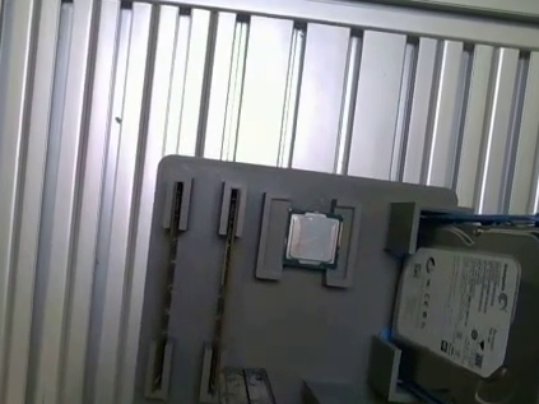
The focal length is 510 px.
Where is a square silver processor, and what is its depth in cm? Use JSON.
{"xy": [314, 233], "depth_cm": 33.0}
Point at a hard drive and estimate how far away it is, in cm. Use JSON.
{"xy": [498, 344], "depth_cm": 23.1}
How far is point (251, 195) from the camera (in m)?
0.336
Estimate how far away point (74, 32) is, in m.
0.337
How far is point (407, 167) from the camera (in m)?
0.346
